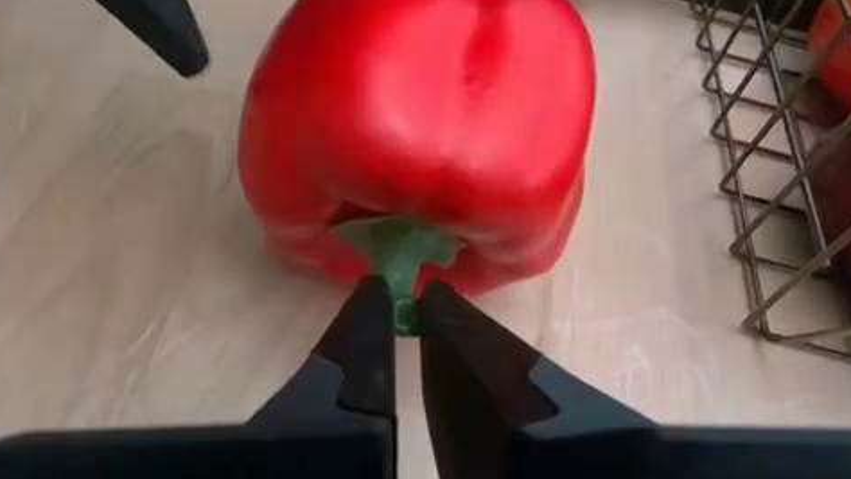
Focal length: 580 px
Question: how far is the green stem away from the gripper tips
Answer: 12 mm

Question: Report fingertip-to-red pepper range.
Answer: 36 mm

